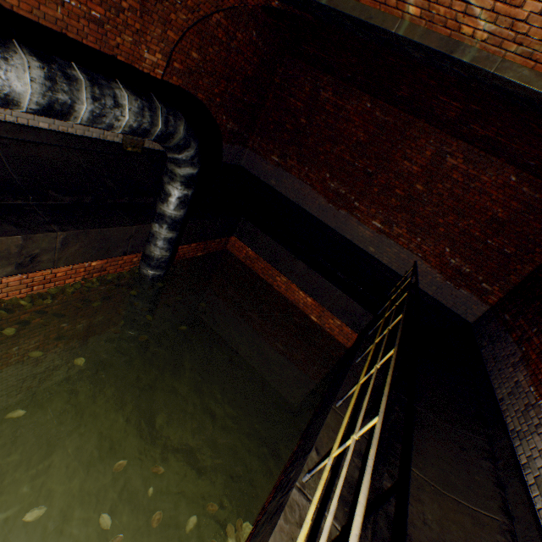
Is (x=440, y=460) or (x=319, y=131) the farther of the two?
(x=319, y=131)

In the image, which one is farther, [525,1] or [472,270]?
[472,270]

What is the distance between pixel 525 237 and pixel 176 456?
10.5m

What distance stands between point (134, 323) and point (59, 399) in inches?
91.5

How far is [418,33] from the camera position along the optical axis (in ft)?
10.7

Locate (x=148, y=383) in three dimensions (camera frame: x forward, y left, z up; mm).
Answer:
(7844, 3542, -3248)

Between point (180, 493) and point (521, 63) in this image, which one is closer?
point (521, 63)

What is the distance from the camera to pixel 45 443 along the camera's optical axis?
580 cm

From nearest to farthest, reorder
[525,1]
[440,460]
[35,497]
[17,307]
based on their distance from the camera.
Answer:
[525,1], [440,460], [17,307], [35,497]

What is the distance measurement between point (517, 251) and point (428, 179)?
2.91 metres

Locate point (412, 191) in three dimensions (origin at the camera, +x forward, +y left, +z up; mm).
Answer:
(7875, -4097, 2301)

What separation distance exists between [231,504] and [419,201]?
9042mm

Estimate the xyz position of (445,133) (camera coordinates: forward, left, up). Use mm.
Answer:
(7211, -4631, 3662)

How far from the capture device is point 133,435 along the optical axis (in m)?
6.88

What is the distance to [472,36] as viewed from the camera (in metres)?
2.95

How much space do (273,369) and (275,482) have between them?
502 centimetres

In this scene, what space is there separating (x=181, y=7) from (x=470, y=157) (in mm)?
7453

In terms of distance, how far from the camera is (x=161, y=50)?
5559 mm

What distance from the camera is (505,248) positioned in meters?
7.12

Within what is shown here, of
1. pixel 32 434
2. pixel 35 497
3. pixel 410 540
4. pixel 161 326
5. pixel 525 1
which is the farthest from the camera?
pixel 161 326

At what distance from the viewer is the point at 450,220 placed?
757cm

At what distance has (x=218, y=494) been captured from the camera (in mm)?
6258

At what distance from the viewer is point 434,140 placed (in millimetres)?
7352
